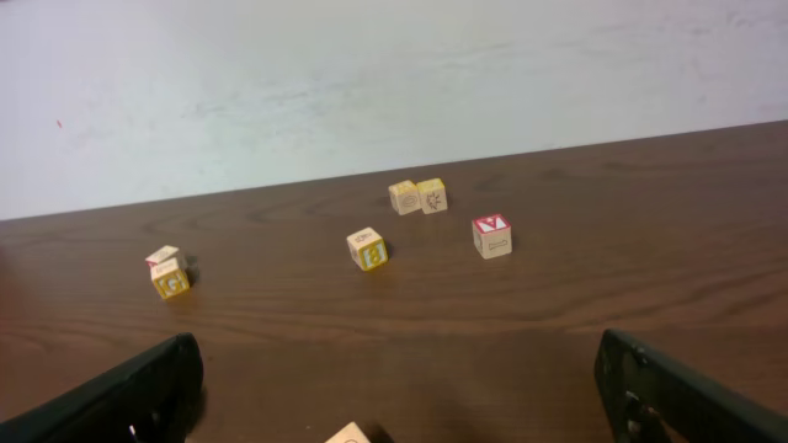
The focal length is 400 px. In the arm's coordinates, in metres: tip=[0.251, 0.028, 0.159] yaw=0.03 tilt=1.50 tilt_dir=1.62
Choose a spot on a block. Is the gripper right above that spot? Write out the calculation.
Block: pixel (365, 241)
Spot straight below the gripper: below the picture
Offset right in the picture ≈ -0.060 m
Offset up in the picture ≈ 0.282 m
Picture right, in the arm's axes = (cos(yaw), sin(yaw)) = (cos(0.03), sin(0.03)) = (1.000, 0.030)
Picture up, in the arm's axes = (-sin(yaw), cos(yaw)) = (-0.030, 1.000)
Move = offset right * picture right + offset up * picture up = -0.060 * (1.000, 0.030) + 0.282 * (-0.030, 1.000) = (-0.068, 0.280) m
Target = tip + move = (0.251, 0.028) + (-0.068, 0.280) = (0.183, 0.308) m
Length of the move = sqrt((-0.068)^2 + 0.280^2) = 0.288 m
Lined up (within 0.02 m)? 0.288 >= 0.02, so no
